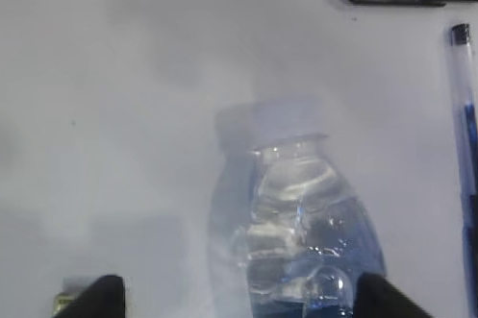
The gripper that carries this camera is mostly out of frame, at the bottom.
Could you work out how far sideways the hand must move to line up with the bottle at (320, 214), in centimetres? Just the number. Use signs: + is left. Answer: -4
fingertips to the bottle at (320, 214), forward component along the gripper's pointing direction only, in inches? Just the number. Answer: 4
